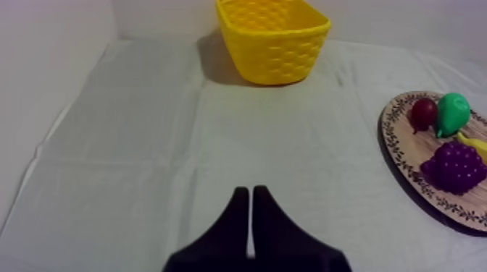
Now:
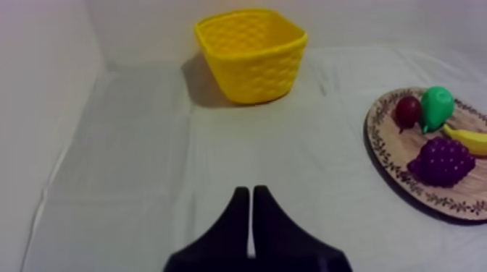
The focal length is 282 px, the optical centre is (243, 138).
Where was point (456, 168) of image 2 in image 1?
[469, 175]
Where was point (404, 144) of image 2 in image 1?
[417, 145]
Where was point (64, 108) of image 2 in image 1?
[70, 69]
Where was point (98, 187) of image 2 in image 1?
[95, 152]
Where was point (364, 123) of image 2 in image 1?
[379, 118]
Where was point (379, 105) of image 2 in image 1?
[395, 104]
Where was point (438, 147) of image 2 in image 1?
[454, 151]
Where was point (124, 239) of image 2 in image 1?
[115, 207]
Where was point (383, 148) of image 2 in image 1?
[397, 146]
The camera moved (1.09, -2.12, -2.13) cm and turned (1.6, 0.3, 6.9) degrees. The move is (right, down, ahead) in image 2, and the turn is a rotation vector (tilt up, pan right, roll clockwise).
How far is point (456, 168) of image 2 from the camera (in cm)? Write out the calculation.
Match in image 1: (469, 175)
Lens distortion: too large to triangulate
Estimated depth ≈ 31.9 cm
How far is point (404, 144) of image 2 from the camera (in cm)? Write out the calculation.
Match in image 1: (417, 145)
Lens distortion: too large to triangulate
Estimated depth ≈ 41.5 cm
